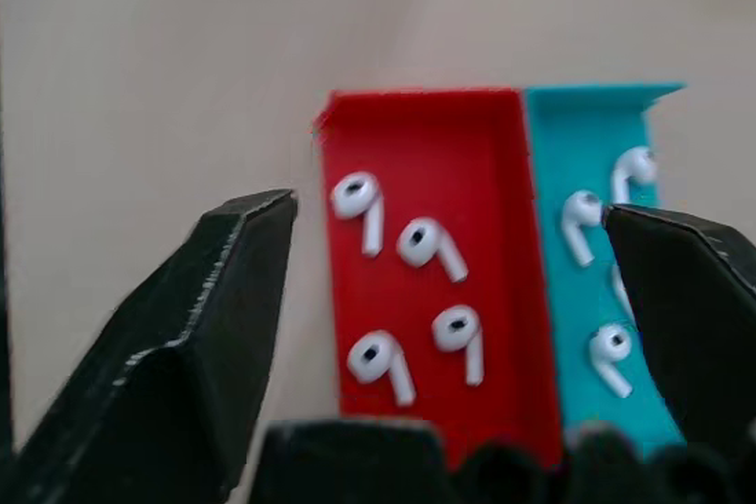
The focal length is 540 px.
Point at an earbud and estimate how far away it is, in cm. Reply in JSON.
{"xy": [457, 325], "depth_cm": 20.1}
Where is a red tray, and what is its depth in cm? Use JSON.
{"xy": [445, 150], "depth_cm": 21.2}
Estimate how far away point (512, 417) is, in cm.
19.8
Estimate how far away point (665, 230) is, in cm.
8.3
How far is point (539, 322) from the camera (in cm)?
19.0
